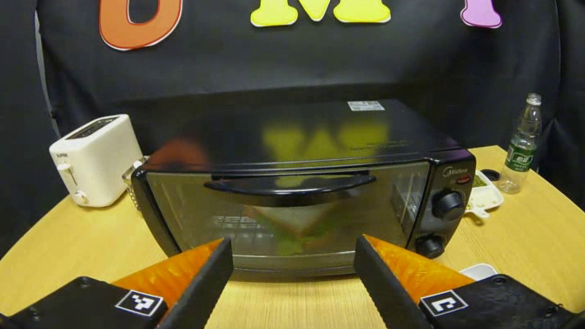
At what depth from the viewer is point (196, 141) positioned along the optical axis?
0.888 feet

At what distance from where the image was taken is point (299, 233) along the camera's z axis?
0.247 meters

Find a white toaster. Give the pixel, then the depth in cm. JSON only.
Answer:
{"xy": [95, 157], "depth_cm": 37.9}

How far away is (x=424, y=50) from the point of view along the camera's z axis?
51.7cm

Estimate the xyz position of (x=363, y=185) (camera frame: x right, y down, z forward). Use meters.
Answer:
(0.056, 0.020, 0.204)

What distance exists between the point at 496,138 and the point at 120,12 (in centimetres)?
114.1

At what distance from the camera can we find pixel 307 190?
0.636ft

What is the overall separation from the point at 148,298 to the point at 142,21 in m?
0.670

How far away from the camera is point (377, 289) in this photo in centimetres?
10.9

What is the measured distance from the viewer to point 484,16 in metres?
0.452

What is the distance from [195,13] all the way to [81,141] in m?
0.399

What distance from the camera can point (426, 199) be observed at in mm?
217

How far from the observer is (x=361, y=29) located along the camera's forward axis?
50.3 cm

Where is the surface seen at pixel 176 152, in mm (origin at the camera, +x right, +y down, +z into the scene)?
(-115, -10, 246)

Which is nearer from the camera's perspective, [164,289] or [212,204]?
[164,289]

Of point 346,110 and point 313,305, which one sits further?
point 346,110

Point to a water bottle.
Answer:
(522, 145)

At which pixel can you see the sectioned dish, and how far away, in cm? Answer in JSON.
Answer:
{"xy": [484, 195], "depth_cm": 37.2}

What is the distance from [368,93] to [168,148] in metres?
0.465

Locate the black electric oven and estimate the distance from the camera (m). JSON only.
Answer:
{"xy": [301, 182], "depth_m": 0.199}

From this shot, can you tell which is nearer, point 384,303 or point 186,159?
point 384,303
